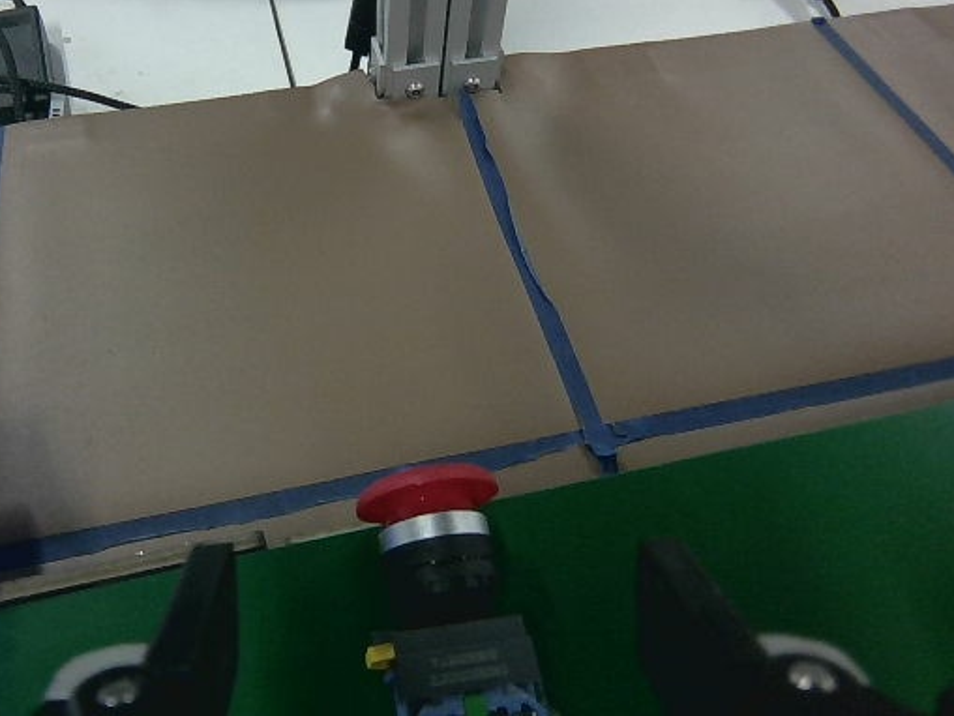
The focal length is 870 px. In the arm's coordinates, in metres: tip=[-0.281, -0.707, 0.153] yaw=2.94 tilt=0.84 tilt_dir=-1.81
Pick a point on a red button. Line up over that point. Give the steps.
Red button: at (430, 501)
Going straight down, the gripper lands at: (408, 698)
Offset right in the image ≈ 0.008 m
Offset up in the image ≈ 0.049 m
Image right, in the arm's axes = (cos(yaw), sin(yaw)) = (cos(2.94), sin(2.94)) = (-0.980, 0.200)
Image up, in the arm's axes = (-sin(yaw), cos(yaw)) = (-0.200, -0.980)
Move = offset right × image right + offset up × image up = 0.008 × (-0.980, 0.200) + 0.049 × (-0.200, -0.980) = (-0.018, -0.046) m
Target = tip + move = (-0.281, -0.707) + (-0.018, -0.046) = (-0.299, -0.753) m
Length of the move = √((-0.018)² + (-0.046)²) = 0.049 m
Lined up to begin with (within 0.02 m)? 0.049 ≥ 0.02, so no
